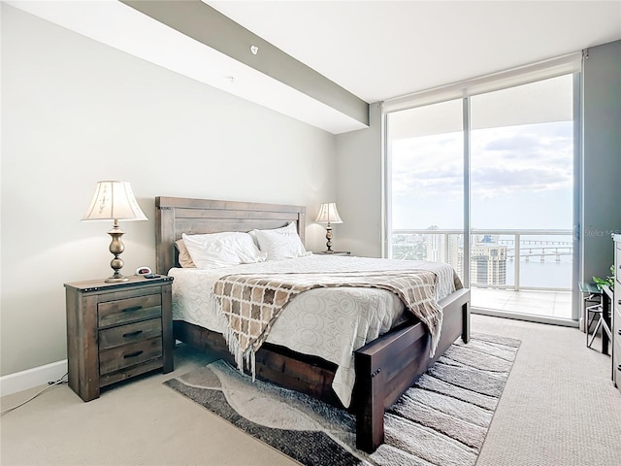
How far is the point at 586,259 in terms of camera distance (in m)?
3.39

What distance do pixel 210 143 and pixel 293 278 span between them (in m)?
1.98

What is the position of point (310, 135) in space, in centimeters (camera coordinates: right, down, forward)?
(-1, -141, 481)

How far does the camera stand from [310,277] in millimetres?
2201

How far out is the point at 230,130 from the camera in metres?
3.63

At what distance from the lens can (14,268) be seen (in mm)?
2174

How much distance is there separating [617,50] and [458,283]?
2.81 m

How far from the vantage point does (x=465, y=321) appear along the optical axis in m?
2.92

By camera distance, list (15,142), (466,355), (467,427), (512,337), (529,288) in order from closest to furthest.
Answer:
(467,427) → (15,142) → (466,355) → (512,337) → (529,288)

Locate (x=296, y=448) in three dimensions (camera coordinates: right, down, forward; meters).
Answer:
(-0.07, 1.02, 1.57)

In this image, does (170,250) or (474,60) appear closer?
(170,250)

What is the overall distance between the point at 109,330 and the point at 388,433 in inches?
70.3

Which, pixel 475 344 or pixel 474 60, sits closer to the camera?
pixel 475 344

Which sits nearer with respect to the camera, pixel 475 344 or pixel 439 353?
pixel 439 353

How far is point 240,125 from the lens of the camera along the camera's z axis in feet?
12.3

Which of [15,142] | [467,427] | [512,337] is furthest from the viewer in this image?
[512,337]

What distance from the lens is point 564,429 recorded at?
1.69 meters

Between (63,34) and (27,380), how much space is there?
7.94 ft

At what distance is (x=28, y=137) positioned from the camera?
2236 mm

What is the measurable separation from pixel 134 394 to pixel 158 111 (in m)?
2.30

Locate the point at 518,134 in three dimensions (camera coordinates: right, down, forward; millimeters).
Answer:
(2665, -1261, 4246)

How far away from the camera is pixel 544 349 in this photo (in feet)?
9.39

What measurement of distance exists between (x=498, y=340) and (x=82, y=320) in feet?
10.9
